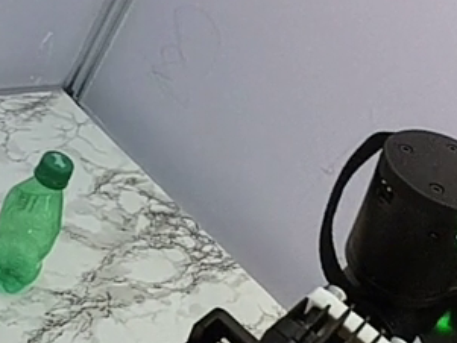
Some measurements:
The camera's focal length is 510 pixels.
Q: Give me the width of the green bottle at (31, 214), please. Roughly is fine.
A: about 6 cm
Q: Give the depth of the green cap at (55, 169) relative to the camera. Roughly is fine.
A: about 43 cm
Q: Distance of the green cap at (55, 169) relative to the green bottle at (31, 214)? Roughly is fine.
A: about 5 cm
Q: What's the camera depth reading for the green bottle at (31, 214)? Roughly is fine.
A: about 45 cm
